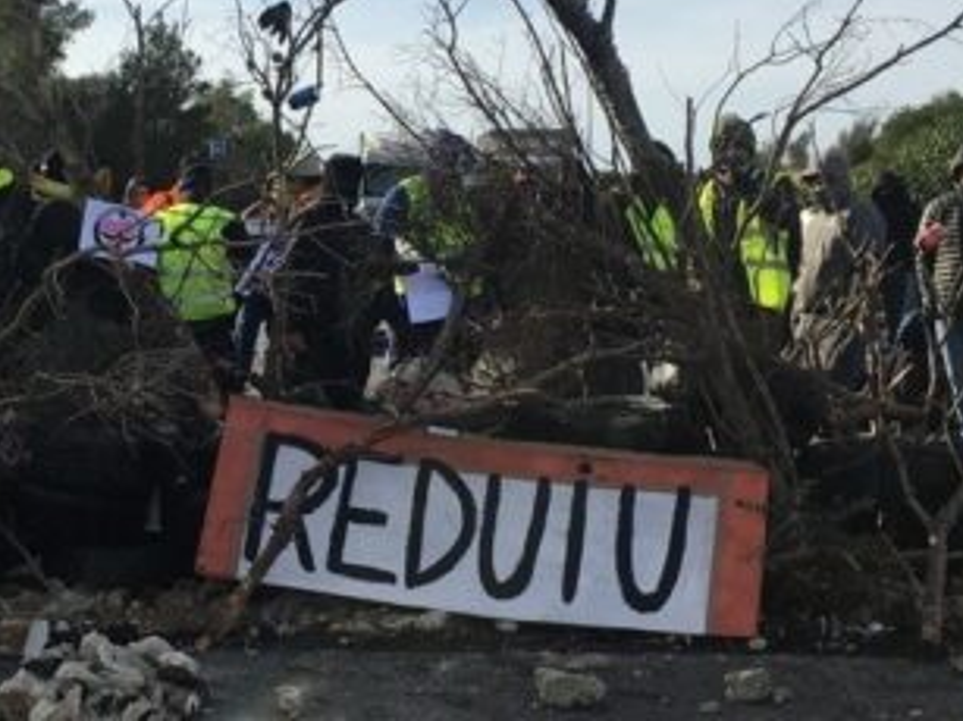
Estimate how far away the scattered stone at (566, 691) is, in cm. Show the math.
Opposite edges: (533, 686), (607, 693)
Real size: about 22.0 cm
Size in the image = sqrt((607 - 533)^2 + (693 - 686)^2) = 74 px
Focal length: about 1820 px
Distance from the camera = focal length * real size / size in the image = 1820 * 22.0 / 74 = 541.1 cm
